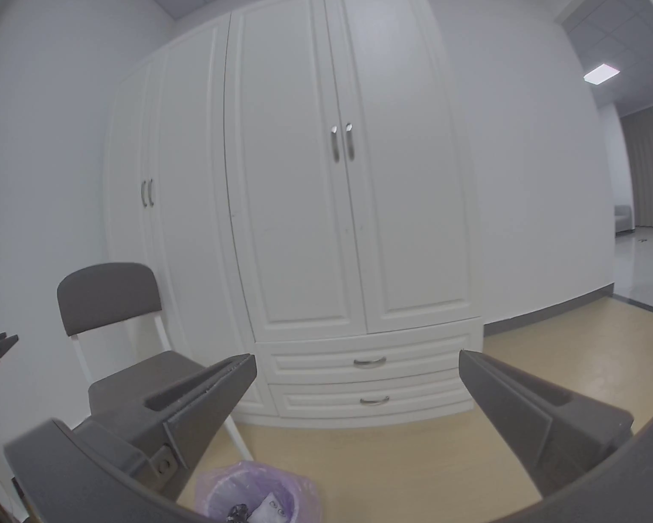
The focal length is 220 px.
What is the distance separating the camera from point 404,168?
0.594m

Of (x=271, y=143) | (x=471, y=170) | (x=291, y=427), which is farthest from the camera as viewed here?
(x=291, y=427)

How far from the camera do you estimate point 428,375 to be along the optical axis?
2.255 ft

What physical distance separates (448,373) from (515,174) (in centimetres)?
118.4

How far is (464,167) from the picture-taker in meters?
0.559

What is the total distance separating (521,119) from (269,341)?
181.2 cm

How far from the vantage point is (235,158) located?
26.46 inches

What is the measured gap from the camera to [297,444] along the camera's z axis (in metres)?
0.751

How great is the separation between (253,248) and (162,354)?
1.807 feet

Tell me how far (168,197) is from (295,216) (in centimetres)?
53.2

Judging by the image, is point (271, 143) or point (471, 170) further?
point (271, 143)

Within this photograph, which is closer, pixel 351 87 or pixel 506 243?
pixel 351 87

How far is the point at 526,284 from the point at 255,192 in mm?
1593

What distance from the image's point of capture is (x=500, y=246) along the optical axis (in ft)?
3.506

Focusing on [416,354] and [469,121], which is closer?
[416,354]

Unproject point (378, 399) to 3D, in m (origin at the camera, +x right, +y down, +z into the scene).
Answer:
(0.180, 0.514, 0.735)

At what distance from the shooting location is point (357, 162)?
614 millimetres

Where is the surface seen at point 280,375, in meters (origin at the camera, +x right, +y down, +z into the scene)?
(-0.177, 0.423, 0.779)

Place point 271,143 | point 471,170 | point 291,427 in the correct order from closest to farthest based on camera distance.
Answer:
point 471,170 → point 271,143 → point 291,427

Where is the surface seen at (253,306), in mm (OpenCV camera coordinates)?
(-250, 155, 749)

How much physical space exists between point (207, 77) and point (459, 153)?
37.94 inches

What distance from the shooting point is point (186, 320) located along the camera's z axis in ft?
2.678

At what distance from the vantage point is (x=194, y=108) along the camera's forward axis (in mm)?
666
